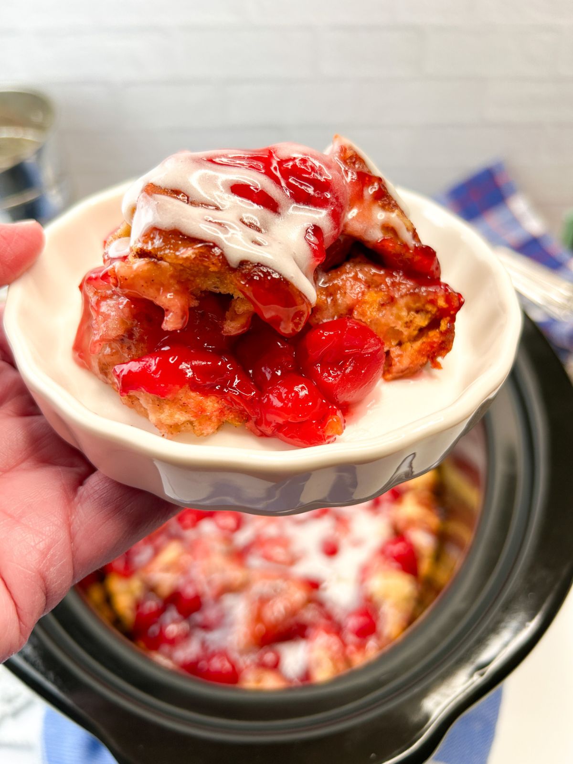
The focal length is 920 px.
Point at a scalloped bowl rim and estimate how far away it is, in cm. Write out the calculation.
Pixel: (275, 458)
Edge pixels: (30, 389), (508, 374)
Size in the image = √((508 − 30)² + (389 − 374)²) = 478 px
Real size ≈ 13.3 cm
Distance = focal length × real size ÷ size in the image = 920 × 13.3 ÷ 478 = 25.6 cm
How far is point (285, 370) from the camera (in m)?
0.273
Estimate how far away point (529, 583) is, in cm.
32.9
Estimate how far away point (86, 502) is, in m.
0.309
